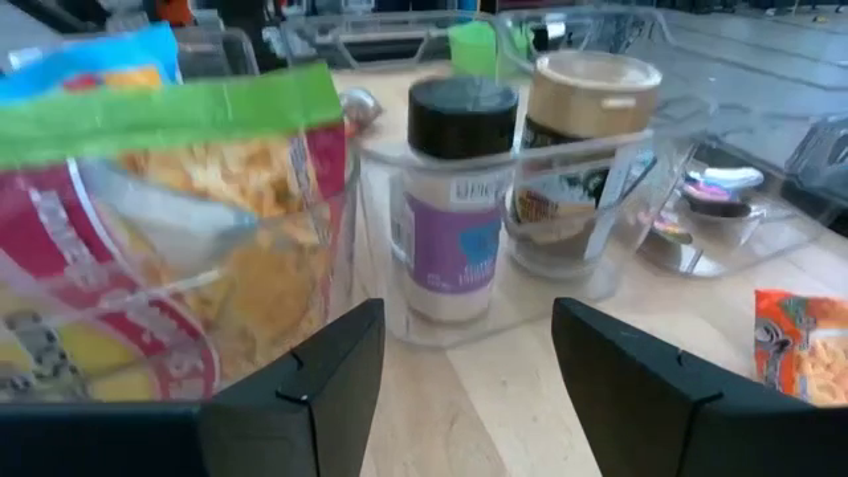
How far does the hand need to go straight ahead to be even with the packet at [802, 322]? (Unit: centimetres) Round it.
About 6 centimetres along the axis.
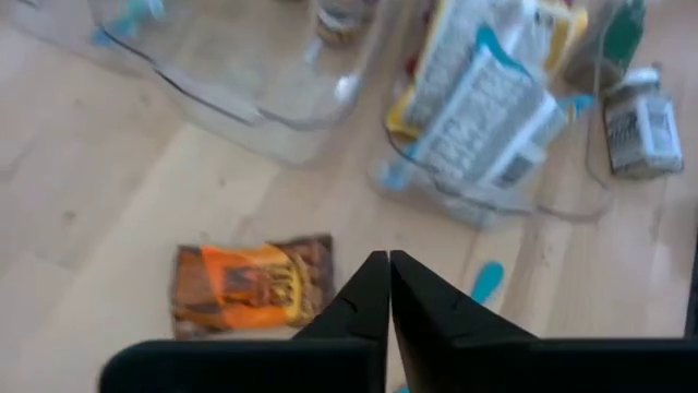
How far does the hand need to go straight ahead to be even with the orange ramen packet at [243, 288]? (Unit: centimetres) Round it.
About 13 centimetres along the axis.
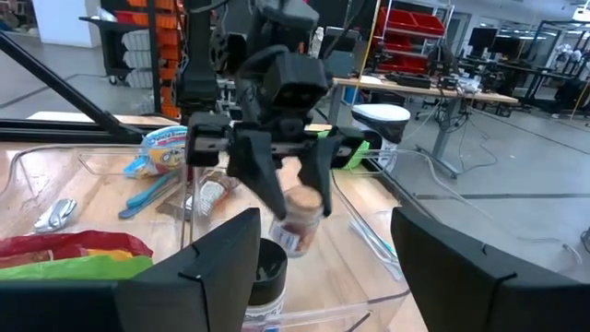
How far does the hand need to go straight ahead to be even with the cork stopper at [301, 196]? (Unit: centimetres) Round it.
About 13 centimetres along the axis.
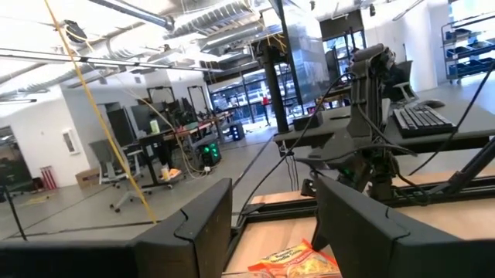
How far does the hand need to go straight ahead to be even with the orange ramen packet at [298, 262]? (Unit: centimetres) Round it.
About 26 centimetres along the axis.
